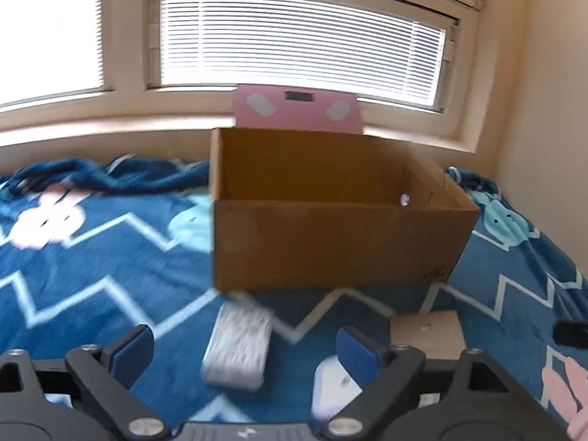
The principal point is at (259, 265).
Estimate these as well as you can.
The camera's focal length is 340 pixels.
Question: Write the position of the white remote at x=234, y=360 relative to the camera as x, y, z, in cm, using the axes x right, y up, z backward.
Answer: (-1.1, -10.4, -30.1)

